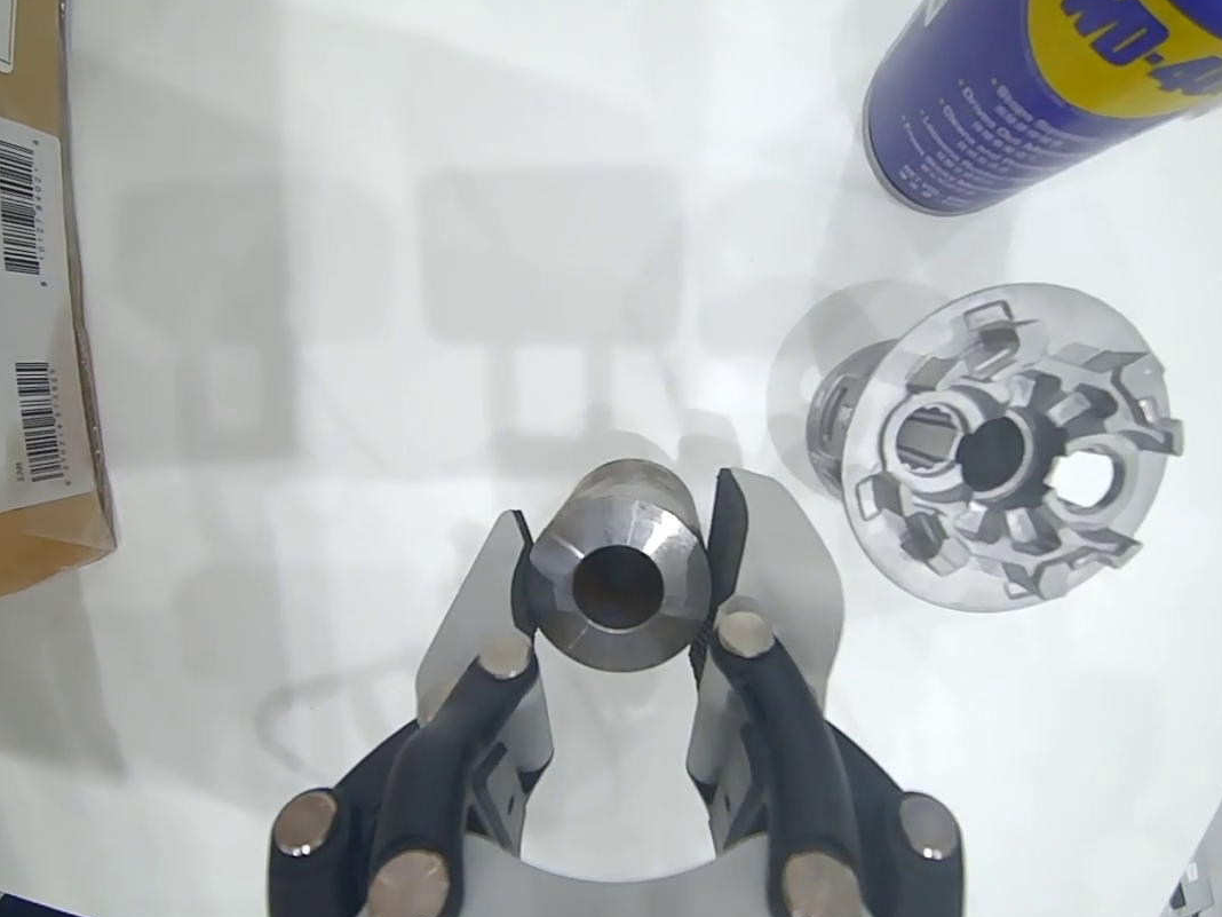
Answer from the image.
Input: Could you tell me whether the toothed metal hub would fit into a gap 10 cm wide?
Output: Yep.
Input: Guess how far the short metal cylinder is from the lens.
Output: 10.3 cm.
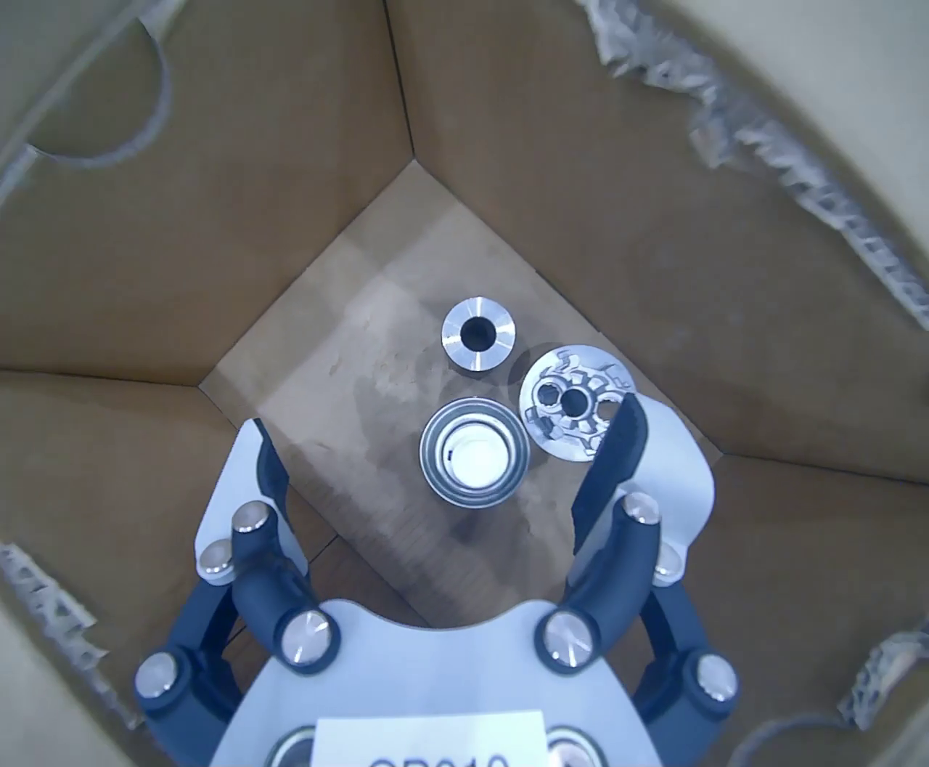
Input: Could you tell me whether the small bushing would fit into a gap 9 cm wide?
Output: Yep.
Input: Guess how far the small bushing is from the lens.
Output: 19.3 cm.
